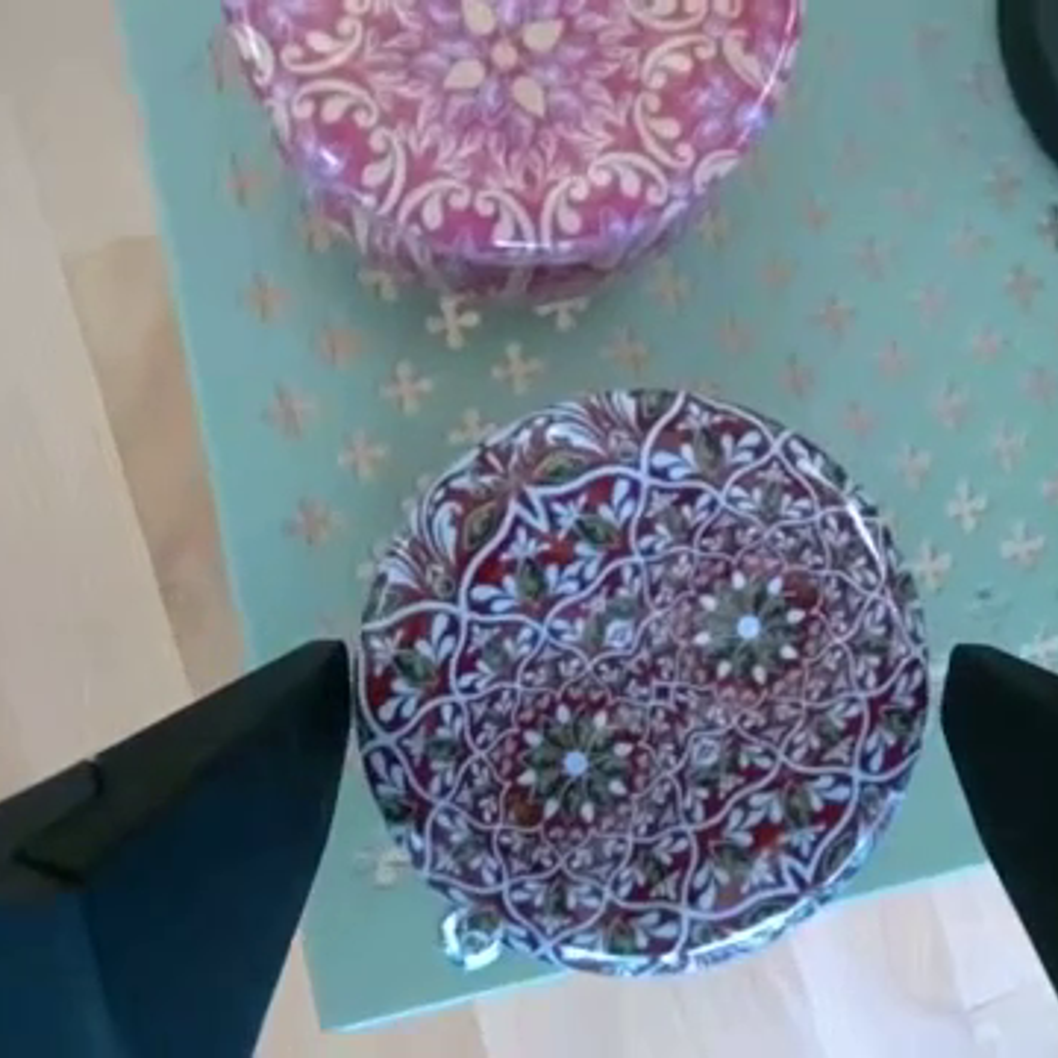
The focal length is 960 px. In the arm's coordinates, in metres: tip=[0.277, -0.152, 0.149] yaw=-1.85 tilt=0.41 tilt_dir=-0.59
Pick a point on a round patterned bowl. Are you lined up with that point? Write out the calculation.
Round patterned bowl: at (642, 659)
Going straight down, the gripper lands at: (661, 684)
Offset right in the picture: about -0.004 m
Offset up in the picture: about 0.004 m
Picture right, in the arm's axes = (cos(yaw), sin(yaw)) = (cos(-1.85), sin(-1.85)) = (-0.276, -0.961)
Picture up, in the arm's axes = (-sin(yaw), cos(yaw)) = (0.961, -0.276)
Move = offset right * picture right + offset up * picture up = -0.004 * (-0.276, -0.961) + 0.004 * (0.961, -0.276) = (0.005, 0.003) m
New position = tip + move = (0.277, -0.152) + (0.005, 0.003) = (0.282, -0.149) m
Distance to move = sqrt(0.005^2 + 0.003^2) = 0.006 m
Lined up (within 0.02 m)? 0.006 < 0.02, so yes
